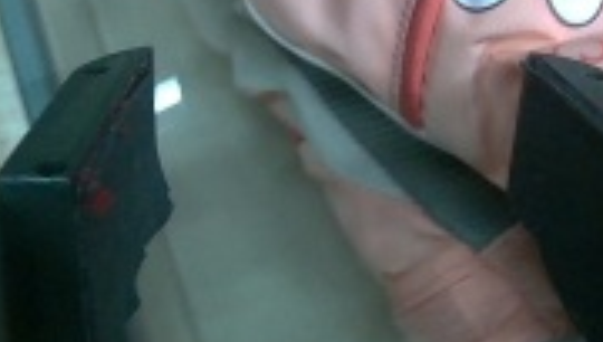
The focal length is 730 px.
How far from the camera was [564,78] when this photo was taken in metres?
0.082

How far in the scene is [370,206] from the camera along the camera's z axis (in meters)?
0.124

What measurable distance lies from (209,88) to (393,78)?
0.099 m

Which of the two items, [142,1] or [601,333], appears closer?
[601,333]

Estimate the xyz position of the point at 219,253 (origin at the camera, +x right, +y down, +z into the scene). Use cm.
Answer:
(-2.0, 2.0, 18.1)

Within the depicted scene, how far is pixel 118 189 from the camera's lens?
0.284 ft

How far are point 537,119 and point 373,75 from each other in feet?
0.075

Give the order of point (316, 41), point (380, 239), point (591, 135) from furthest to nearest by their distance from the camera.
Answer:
point (380, 239), point (316, 41), point (591, 135)

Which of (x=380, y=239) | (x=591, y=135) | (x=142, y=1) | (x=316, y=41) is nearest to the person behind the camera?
(x=591, y=135)

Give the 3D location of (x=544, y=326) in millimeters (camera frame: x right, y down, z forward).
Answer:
(32, 20, 101)

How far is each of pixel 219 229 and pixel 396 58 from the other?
0.319ft

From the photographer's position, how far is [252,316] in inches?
7.05

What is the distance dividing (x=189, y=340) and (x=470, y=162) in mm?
97

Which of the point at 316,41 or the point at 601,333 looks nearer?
the point at 601,333

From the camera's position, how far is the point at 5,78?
0.618ft

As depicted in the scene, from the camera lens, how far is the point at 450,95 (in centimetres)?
9.5

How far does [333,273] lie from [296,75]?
0.065 metres

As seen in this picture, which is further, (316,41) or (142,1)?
(142,1)

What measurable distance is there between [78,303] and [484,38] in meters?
0.057

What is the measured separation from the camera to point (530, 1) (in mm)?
93

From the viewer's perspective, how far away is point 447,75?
94 mm

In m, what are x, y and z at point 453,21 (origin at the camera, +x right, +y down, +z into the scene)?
(0.020, -0.020, 0.094)

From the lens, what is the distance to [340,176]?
0.128 metres
